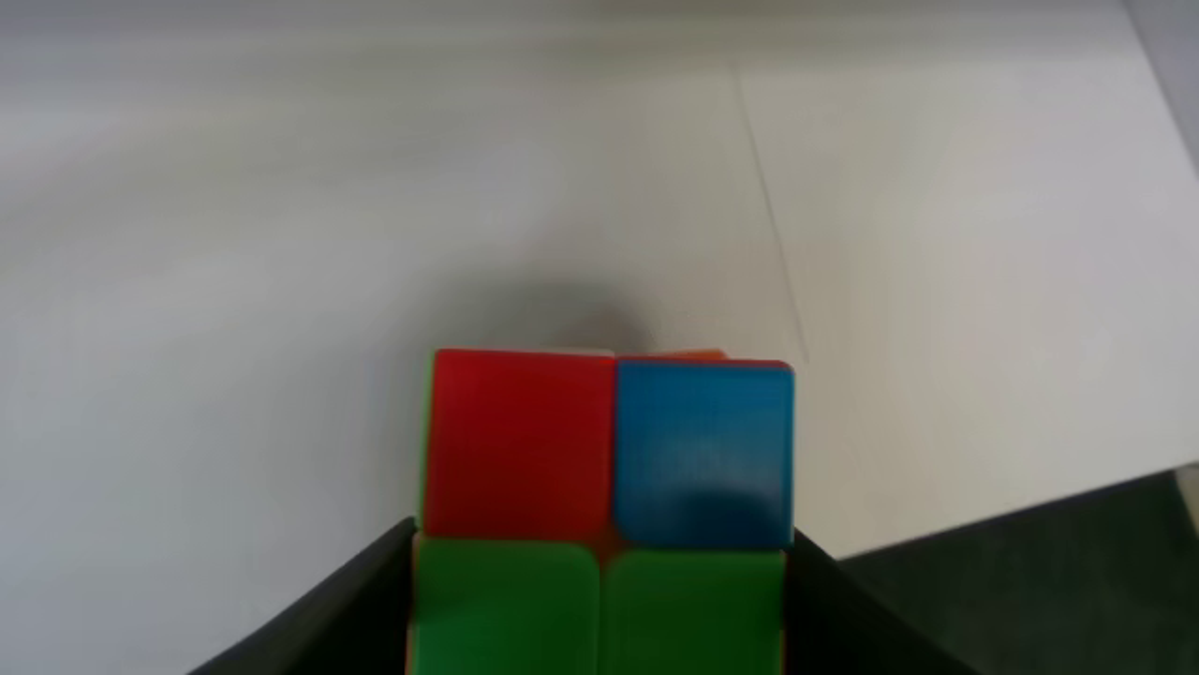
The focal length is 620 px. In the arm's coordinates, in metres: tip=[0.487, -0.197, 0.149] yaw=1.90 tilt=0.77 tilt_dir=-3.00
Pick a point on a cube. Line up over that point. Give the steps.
Cube: pixel (602, 450)
Spot straight below the gripper: (598, 531)
Error right in the picture ≈ -0.002 m
Error up in the picture ≈ 0.011 m
Picture right, in the arm's axes = (cos(yaw), sin(yaw)) = (cos(1.90), sin(1.90)) = (-0.323, 0.946)
Picture up, in the arm's axes = (-sin(yaw), cos(yaw)) = (-0.946, -0.323)
Move = error right × picture right + error up × picture up = -0.002 × (-0.323, 0.946) + 0.011 × (-0.946, -0.323) = (-0.010, -0.005) m
New position = tip + move = (0.487, -0.197) + (-0.010, -0.005) = (0.477, -0.202) m
Length of the move = √((-0.010)² + (-0.005)²) = 0.011 m
Lined up before moving (within 0.02 m)? 0.011 < 0.02, so yes
